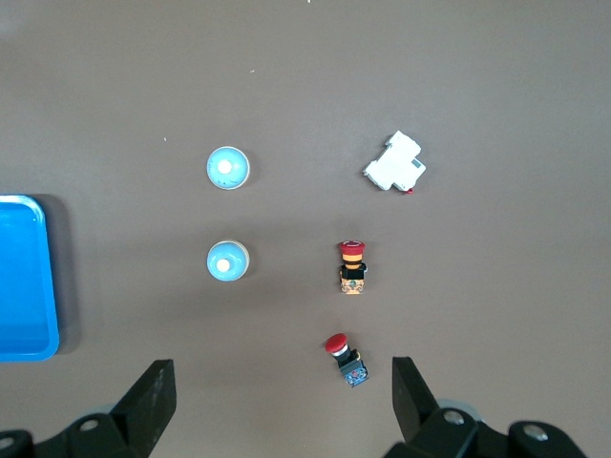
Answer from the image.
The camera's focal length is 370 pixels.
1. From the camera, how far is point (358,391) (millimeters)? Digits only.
606
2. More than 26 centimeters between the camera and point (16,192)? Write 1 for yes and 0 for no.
1
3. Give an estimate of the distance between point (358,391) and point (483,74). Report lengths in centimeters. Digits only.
52.8
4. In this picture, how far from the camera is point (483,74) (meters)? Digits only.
0.537
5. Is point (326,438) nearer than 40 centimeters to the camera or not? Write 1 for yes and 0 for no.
0
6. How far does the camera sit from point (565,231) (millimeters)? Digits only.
563
